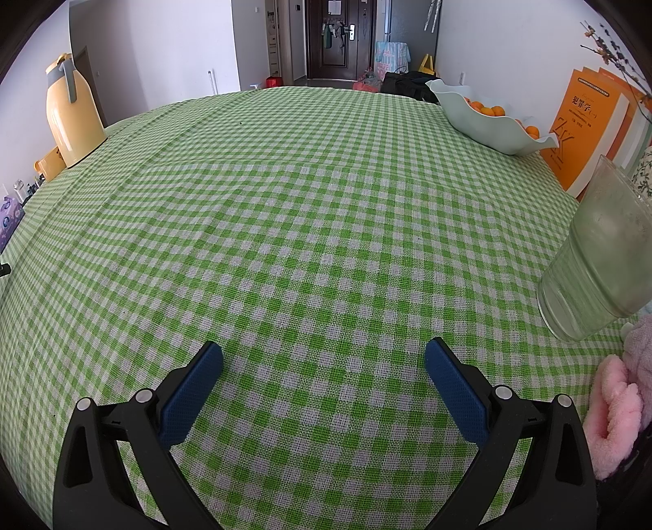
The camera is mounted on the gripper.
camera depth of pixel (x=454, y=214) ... 16.7 cm
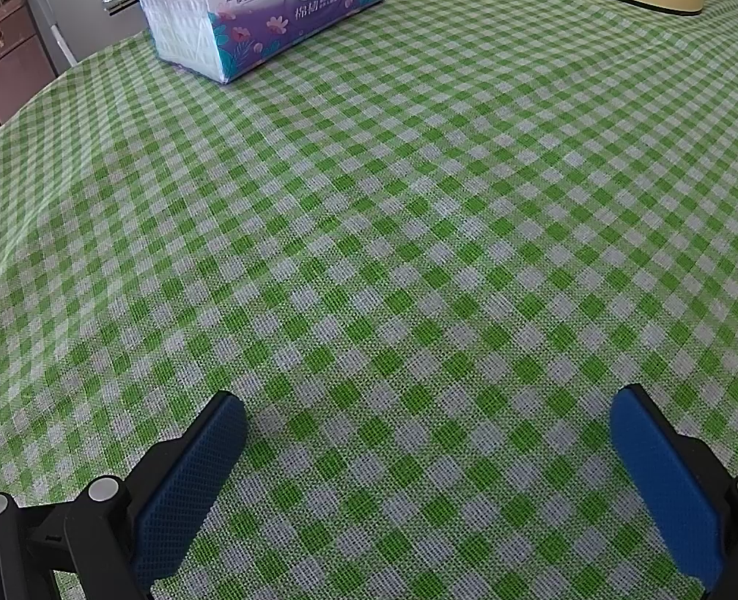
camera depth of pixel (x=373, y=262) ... 13.3 cm
